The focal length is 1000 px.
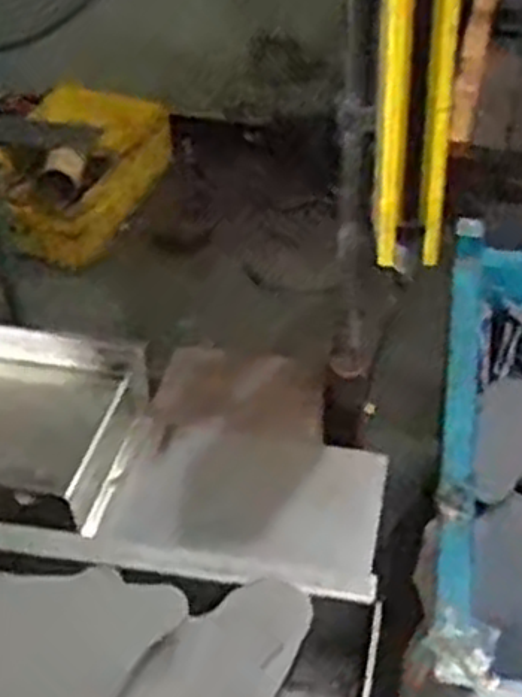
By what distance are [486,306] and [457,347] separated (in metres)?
0.081

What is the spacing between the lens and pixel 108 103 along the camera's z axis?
2.691m

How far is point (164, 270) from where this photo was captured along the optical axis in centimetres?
256.7

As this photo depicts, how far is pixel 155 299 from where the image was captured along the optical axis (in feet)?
8.416

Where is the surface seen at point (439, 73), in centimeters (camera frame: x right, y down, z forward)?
(13.2, -20.3, 71.9)

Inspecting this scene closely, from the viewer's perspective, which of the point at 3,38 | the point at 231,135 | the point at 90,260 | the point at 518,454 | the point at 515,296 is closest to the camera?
the point at 518,454

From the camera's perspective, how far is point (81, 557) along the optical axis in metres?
0.620

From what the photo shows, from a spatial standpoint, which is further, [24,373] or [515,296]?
[515,296]

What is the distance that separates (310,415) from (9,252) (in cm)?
180.4

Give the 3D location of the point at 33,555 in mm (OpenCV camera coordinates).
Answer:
(-132, 119, 618)

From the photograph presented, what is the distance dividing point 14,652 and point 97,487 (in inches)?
8.05

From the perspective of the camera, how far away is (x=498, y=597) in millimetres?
1216

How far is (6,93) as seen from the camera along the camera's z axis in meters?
2.727

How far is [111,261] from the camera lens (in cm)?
248.9

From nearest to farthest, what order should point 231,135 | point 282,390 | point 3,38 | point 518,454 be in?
1. point 282,390
2. point 518,454
3. point 3,38
4. point 231,135

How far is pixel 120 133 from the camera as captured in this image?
2.696m

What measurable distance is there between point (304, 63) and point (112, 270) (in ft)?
2.445

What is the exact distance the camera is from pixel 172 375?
2.746 feet

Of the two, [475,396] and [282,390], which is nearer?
[282,390]

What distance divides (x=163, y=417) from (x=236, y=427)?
2.23 inches

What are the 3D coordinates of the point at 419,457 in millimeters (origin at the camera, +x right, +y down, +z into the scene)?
(275, 185, 1761)

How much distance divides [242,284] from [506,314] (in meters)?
1.124
